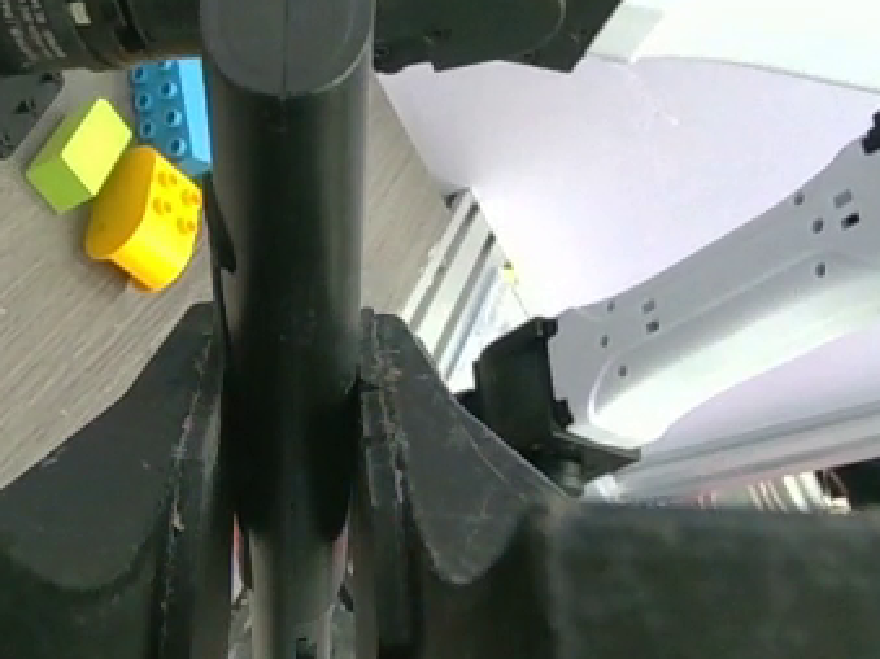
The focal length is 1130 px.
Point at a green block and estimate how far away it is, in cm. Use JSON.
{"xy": [73, 164], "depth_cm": 49.2}
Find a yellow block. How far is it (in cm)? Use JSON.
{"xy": [141, 234], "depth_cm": 49.9}
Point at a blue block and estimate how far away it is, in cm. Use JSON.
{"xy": [172, 125], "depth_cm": 56.1}
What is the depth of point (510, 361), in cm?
58.8
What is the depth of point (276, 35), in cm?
8.7
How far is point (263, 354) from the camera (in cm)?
10.4
